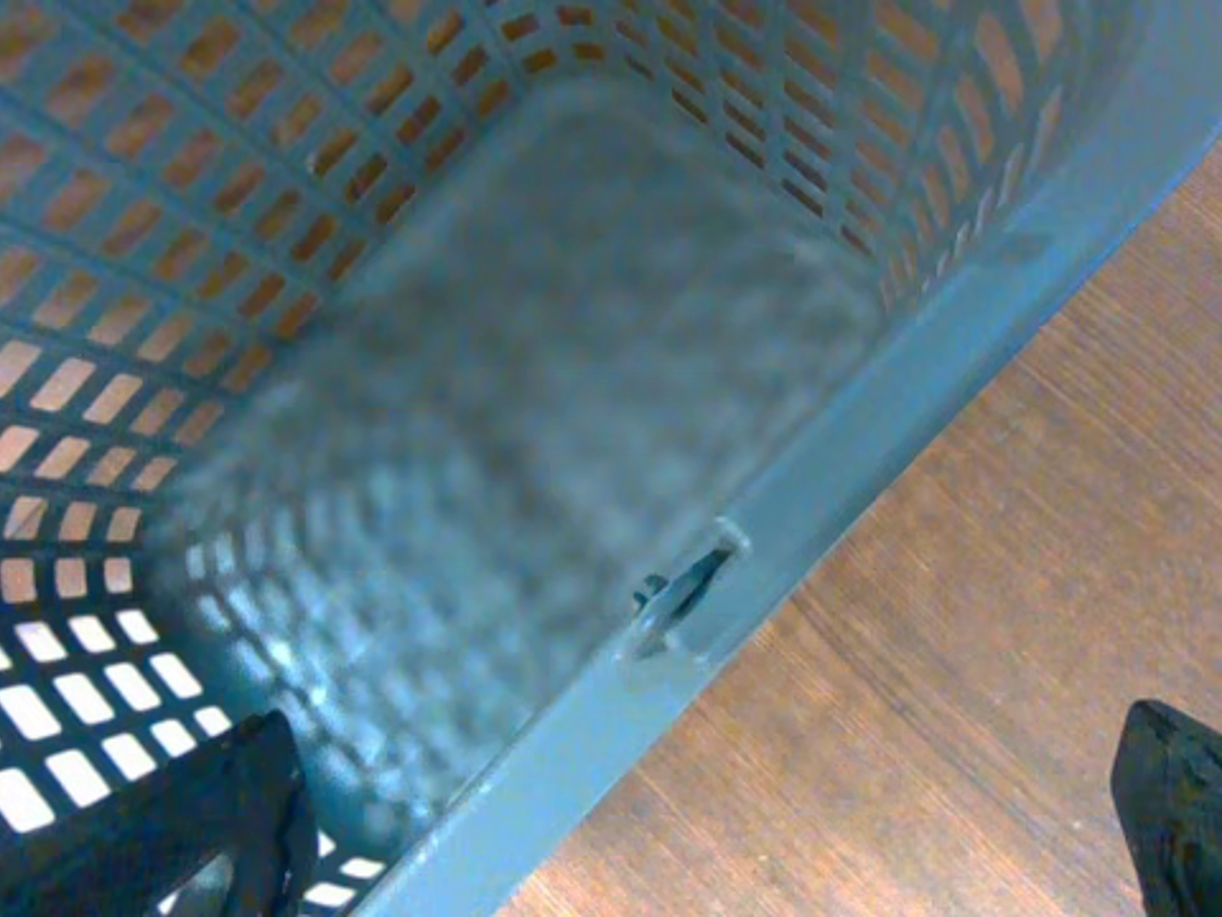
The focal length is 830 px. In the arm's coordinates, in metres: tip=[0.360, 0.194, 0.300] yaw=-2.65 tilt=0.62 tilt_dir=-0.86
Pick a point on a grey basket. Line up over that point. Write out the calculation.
Grey basket: at (171, 154)
Spot straight below the gripper: (811, 627)
Gap right in the picture: about -0.217 m
Gap up in the picture: about 0.169 m
Picture right, in the arm's axes = (cos(yaw), sin(yaw)) = (cos(-2.65), sin(-2.65)) = (-0.882, -0.472)
Picture up, in the arm's axes = (-sin(yaw), cos(yaw)) = (0.472, -0.882)
Move = gap right * picture right + gap up * picture up = -0.217 * (-0.882, -0.472) + 0.169 * (0.472, -0.882) = (0.271, -0.047) m
New position = tip + move = (0.360, 0.194) + (0.271, -0.047) = (0.631, 0.147) m
Distance to move = sqrt(0.271^2 + (-0.047)^2) = 0.275 m
Lined up before moving (within 0.02 m)? 0.275 >= 0.02, so no
